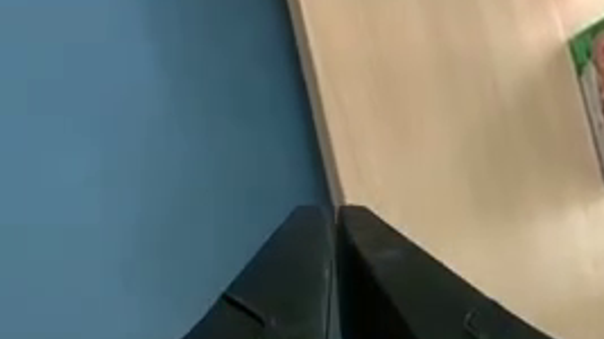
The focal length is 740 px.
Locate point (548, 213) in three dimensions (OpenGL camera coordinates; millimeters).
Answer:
(106, -19, -322)

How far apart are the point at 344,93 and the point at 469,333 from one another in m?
0.238

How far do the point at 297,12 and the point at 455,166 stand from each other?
93 millimetres

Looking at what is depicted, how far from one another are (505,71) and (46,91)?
0.662ft

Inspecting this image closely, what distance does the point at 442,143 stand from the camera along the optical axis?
31.2 centimetres

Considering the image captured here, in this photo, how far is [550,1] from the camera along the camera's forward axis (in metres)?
0.350

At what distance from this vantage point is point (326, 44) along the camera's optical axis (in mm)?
305

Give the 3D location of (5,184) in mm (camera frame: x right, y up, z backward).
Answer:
(-119, -6, -291)

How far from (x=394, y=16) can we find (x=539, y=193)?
0.325 feet

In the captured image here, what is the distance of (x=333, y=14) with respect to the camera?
309 millimetres

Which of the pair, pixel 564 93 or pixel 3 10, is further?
pixel 564 93

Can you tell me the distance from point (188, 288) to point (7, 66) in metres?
0.120

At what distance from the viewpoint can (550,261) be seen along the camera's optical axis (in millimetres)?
317

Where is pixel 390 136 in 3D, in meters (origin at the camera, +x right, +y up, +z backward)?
(0.036, 0.014, -0.305)

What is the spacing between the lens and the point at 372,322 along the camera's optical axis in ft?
0.275

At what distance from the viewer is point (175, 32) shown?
0.331 m

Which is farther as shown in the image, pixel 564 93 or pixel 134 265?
pixel 564 93

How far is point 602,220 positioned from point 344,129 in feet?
0.413

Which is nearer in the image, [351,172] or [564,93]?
[351,172]

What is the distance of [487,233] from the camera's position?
0.310m

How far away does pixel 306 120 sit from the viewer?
34.2 cm
